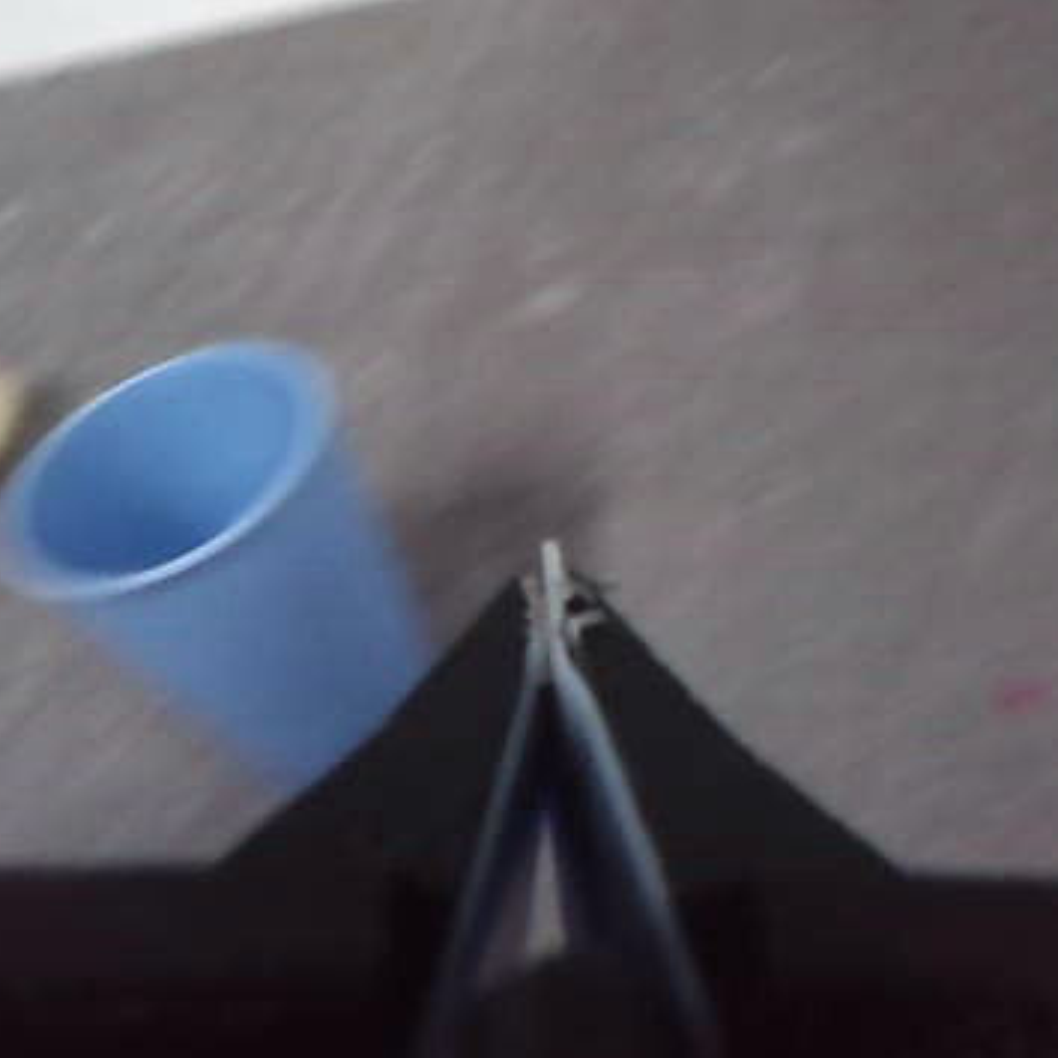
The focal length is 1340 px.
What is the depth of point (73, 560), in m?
0.330
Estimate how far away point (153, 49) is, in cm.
84.0
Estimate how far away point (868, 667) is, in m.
0.342
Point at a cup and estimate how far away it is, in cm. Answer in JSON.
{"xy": [189, 518], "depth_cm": 36.9}
